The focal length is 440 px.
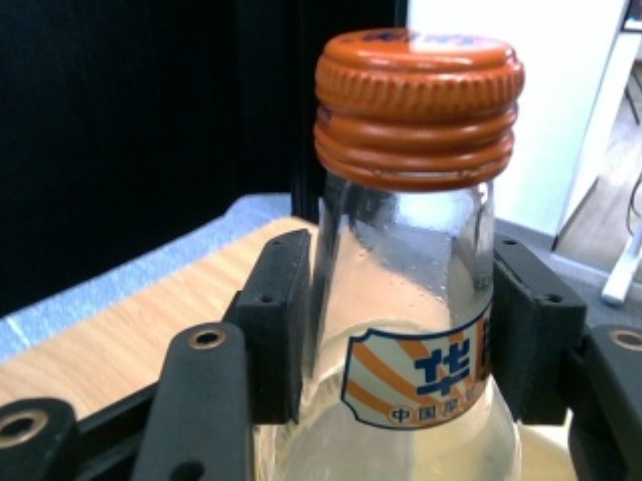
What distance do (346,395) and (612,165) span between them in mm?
3057

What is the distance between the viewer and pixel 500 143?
6.6cm

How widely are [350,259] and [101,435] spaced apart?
4.5 cm

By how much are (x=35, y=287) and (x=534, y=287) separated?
1.363 m

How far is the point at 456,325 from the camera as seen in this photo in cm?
7.3

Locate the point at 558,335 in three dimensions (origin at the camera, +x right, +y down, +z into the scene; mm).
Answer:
(41, 17, 73)

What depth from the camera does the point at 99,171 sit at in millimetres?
1201

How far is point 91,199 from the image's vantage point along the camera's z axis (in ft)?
3.982

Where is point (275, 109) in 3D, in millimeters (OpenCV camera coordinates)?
(-157, -466, 1560)

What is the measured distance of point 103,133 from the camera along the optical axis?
1.177 meters

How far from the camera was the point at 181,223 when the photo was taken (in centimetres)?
147.6

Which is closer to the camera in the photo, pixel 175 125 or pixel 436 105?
pixel 436 105

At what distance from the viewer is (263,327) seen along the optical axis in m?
0.075

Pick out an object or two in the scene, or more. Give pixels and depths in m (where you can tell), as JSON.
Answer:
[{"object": "clear glass bottle", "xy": [404, 301]}, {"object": "orange screw cap", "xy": [418, 107], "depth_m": 0.060}]

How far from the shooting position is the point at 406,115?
0.061 metres

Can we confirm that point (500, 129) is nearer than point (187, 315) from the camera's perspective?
Yes

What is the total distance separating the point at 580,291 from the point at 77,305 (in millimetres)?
1761
